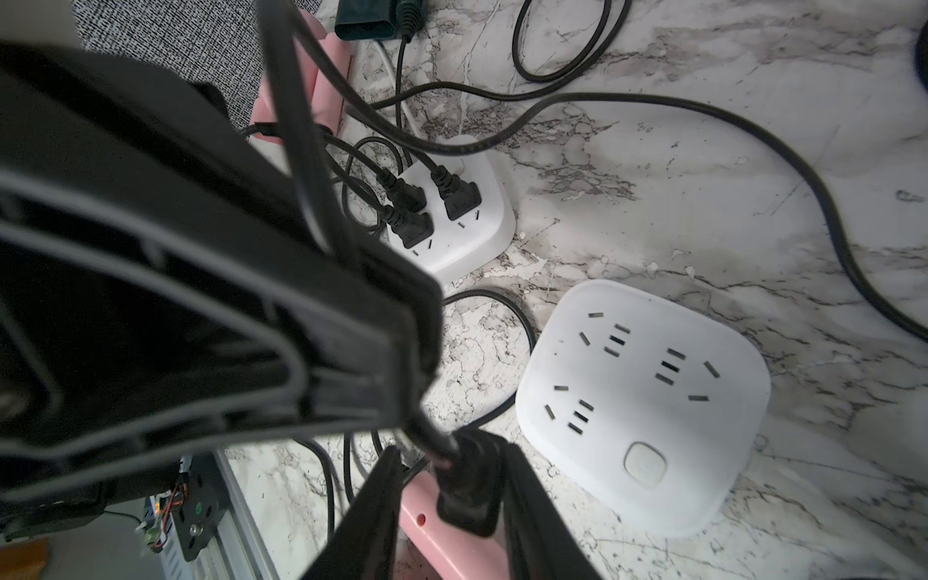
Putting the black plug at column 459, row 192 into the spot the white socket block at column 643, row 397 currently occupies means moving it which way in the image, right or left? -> right
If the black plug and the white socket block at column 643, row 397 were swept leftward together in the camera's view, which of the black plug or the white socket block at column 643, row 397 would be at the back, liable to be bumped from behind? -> the white socket block
